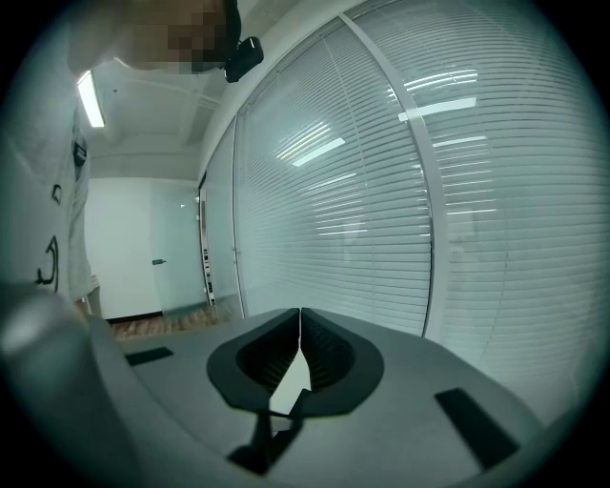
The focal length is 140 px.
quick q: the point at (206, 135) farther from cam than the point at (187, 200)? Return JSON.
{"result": false}
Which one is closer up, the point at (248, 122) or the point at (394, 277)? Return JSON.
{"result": "point at (394, 277)"}
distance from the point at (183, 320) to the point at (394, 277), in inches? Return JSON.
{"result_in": 117.7}
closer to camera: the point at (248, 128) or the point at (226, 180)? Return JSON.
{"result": "point at (248, 128)"}
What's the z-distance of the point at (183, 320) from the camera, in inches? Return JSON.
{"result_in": 71.2}
